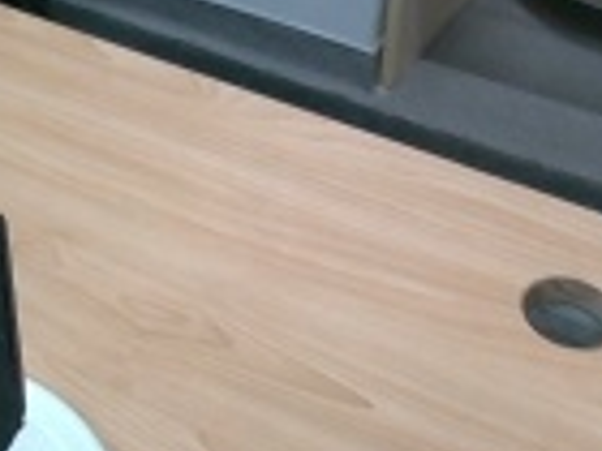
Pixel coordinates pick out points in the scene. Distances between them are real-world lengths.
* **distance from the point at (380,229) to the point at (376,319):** 2.6 inches
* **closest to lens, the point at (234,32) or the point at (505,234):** the point at (505,234)
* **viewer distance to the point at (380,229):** 19.6 inches
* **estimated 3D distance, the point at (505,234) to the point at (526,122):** 45.3 inches
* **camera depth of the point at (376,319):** 17.7 inches
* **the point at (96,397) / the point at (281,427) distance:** 3.2 inches
